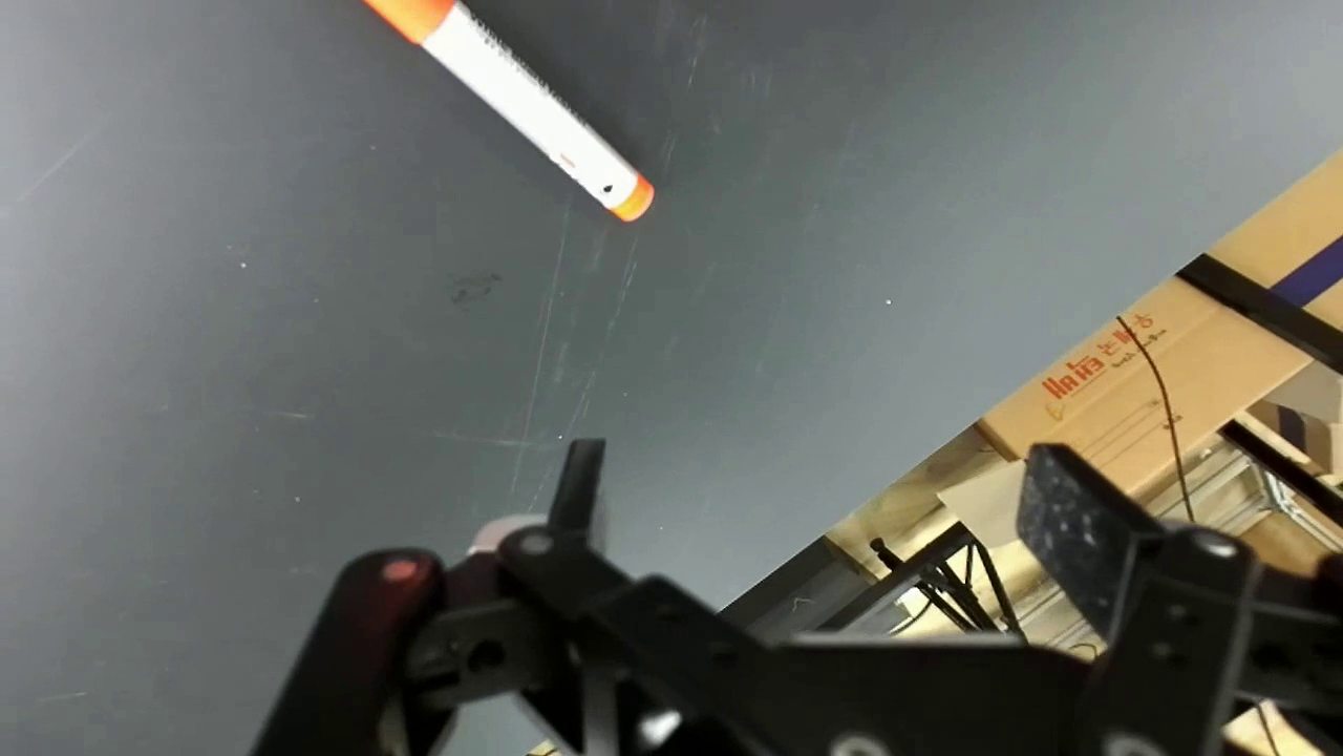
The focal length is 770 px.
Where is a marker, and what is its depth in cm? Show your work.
Location: (535, 110)
Edges: (498, 112), (532, 72)
Apparent size = sqrt((532 - 498)^2 + (112 - 72)^2) = 52 px
Real size: about 1.7 cm
Distance from the camera = focal length * real size / apparent size = 770 * 1.7 / 52 = 25.2 cm
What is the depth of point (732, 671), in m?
0.08
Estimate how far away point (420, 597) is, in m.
0.10
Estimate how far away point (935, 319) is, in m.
0.39
